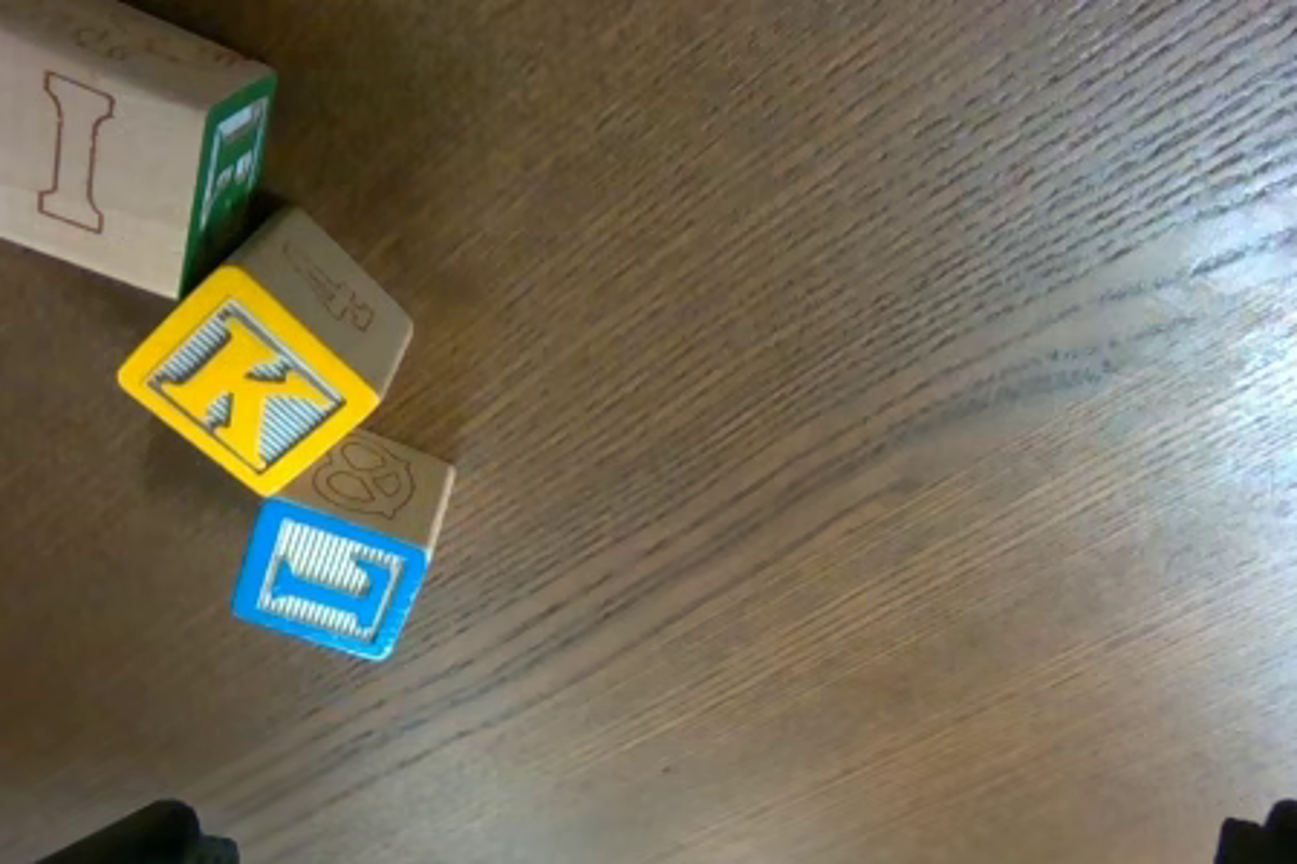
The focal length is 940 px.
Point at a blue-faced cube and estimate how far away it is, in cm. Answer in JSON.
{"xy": [339, 559], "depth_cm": 16.7}
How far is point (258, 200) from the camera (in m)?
0.160
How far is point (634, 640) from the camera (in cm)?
22.2
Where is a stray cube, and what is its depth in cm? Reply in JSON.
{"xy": [108, 111], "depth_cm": 12.2}
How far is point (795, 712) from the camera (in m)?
0.240
